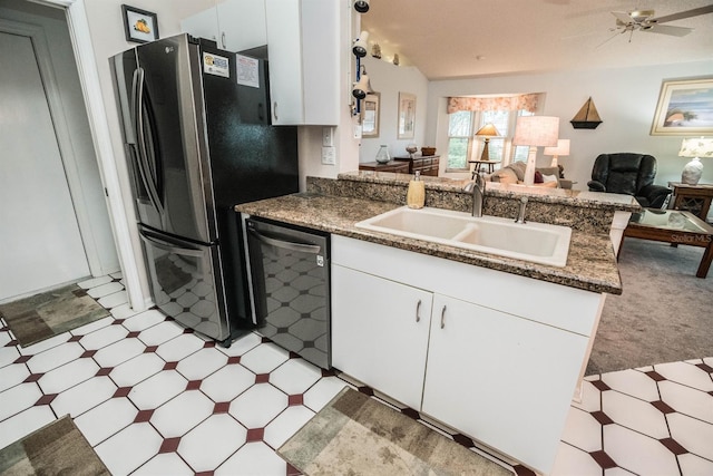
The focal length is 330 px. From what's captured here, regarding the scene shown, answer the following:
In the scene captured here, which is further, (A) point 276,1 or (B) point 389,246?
(A) point 276,1

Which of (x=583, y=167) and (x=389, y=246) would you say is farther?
(x=583, y=167)

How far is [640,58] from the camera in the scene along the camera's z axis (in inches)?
193

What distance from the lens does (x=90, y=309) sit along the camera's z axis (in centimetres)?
241

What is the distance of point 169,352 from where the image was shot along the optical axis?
197cm

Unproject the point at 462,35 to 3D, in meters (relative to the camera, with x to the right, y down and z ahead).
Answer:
(1.50, -2.86, 4.69)

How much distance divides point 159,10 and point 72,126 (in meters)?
1.17

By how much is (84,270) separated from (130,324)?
3.47 feet

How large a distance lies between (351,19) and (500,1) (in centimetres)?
293

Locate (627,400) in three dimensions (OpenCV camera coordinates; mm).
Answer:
(1355, 812, 1663)

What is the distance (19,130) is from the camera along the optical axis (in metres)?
2.36

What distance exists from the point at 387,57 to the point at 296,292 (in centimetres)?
539

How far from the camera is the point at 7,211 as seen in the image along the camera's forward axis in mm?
2398

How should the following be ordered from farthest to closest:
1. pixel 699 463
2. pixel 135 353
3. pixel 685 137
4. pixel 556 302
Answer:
pixel 685 137 > pixel 135 353 > pixel 699 463 > pixel 556 302

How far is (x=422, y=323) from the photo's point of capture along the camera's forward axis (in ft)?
4.44

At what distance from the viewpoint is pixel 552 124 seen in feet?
6.67

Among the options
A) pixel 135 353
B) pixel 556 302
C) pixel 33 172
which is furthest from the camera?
pixel 33 172

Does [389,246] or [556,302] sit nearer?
[556,302]

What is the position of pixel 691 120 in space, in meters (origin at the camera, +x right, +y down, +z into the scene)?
(5.02, -1.75, 4.99)

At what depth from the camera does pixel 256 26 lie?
1825 millimetres

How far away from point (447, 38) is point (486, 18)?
80 centimetres

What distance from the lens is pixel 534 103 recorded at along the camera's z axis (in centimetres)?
617

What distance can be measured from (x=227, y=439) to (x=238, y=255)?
0.93m
